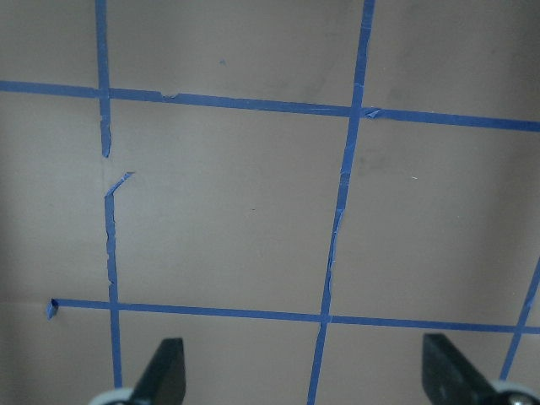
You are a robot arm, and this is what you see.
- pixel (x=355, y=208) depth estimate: 0.412 m
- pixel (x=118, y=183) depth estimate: 0.400 m
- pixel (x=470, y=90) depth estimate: 0.375 m
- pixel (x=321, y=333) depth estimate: 0.462 m
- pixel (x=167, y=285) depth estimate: 0.439 m
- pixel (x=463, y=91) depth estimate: 0.375 m
